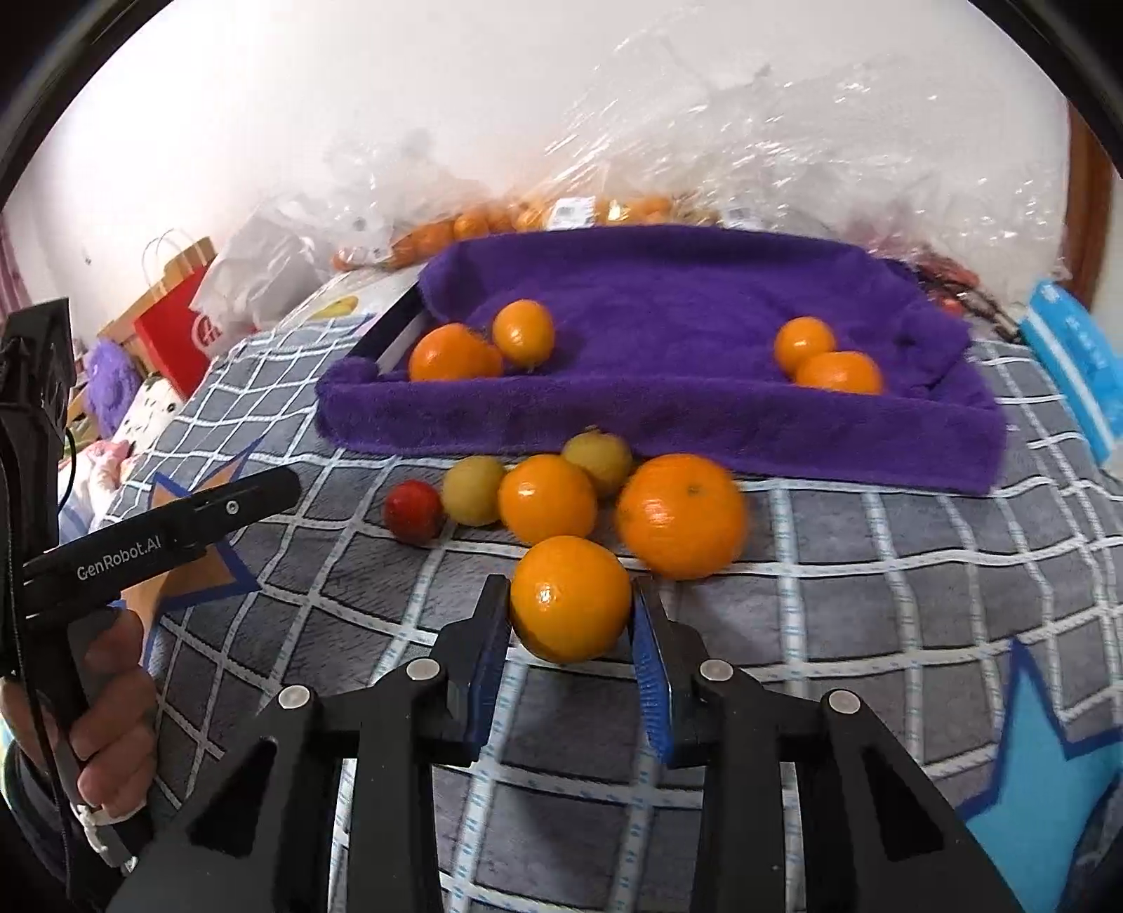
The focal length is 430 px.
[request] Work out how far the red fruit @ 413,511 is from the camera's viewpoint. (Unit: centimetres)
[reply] 15.1cm.
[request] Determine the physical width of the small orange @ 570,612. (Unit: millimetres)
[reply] 31mm.
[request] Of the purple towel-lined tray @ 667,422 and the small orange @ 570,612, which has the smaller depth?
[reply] The small orange.
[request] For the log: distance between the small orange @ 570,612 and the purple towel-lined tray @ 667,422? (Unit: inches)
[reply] 3.3in.
